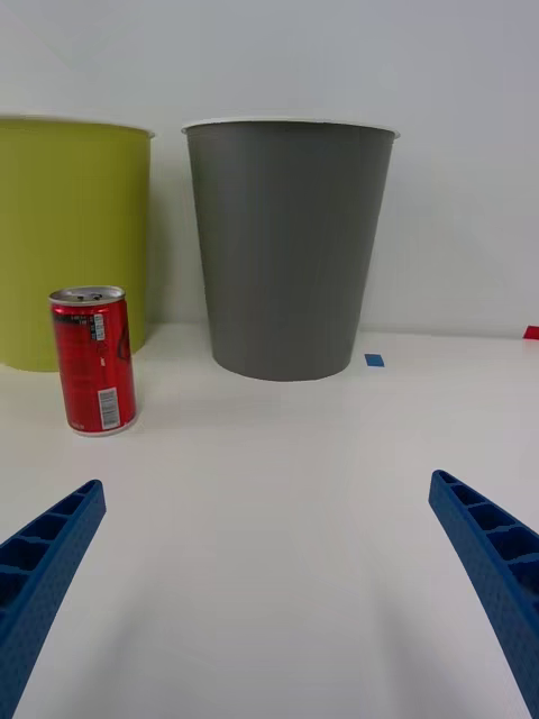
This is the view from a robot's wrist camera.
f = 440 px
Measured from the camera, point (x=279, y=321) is forty-one centimetres away.
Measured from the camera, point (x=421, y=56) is forty-six centimetres away.
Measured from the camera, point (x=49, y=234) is thirty-nine centimetres away.
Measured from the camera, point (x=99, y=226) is forty-one centimetres away.
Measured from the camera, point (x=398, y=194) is fifty-two centimetres away.
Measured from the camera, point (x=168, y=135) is fifty-one centimetres away.
